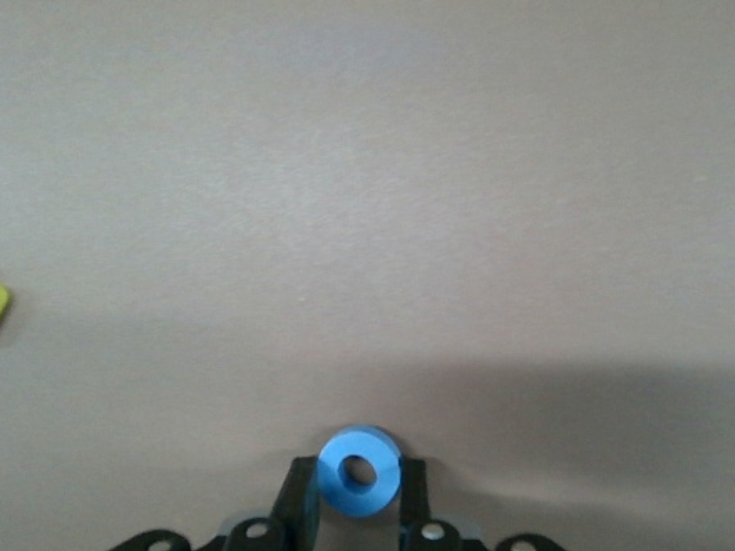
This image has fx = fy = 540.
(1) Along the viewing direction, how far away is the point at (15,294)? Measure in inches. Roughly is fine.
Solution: About 7 inches.
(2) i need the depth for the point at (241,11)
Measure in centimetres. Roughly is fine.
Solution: That's 18 centimetres.
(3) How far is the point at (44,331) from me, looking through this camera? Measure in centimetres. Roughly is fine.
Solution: I'd say 18 centimetres.
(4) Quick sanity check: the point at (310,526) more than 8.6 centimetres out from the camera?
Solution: yep
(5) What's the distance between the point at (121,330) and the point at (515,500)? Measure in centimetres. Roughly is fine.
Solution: Straight line: 14 centimetres.
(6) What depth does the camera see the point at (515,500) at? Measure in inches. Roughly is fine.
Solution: 6 inches.
